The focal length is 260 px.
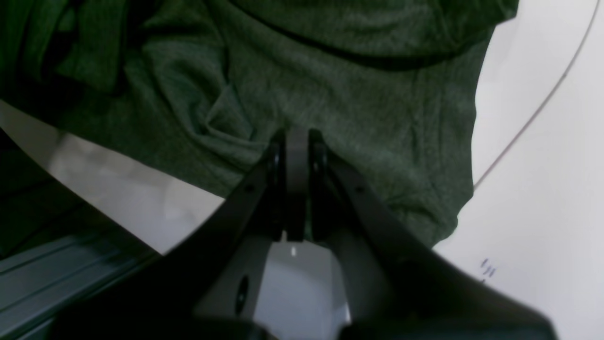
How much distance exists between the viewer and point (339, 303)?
0.169 metres

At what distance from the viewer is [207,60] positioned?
14.9 cm

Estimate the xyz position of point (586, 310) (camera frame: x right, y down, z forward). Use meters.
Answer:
(0.164, 0.081, 0.145)

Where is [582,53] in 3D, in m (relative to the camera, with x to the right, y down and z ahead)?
(0.140, -0.059, 0.127)

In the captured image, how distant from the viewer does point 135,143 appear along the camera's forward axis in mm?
168

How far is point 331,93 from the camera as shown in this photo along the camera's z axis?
0.485 ft

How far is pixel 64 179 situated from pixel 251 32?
0.186 m

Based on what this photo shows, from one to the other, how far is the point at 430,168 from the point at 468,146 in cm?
2.3

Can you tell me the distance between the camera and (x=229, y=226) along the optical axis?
6.7cm

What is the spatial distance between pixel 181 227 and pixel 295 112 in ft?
0.384

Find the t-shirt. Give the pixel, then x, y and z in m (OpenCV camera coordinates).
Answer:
(358,99), at (0.032, -0.040, 0.146)

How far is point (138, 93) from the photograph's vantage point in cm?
15.4

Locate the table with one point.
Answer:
(542, 213)

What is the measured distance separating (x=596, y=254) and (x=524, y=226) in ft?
0.135

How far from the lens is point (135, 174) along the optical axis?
0.614 ft

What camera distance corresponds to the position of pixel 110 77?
0.151m
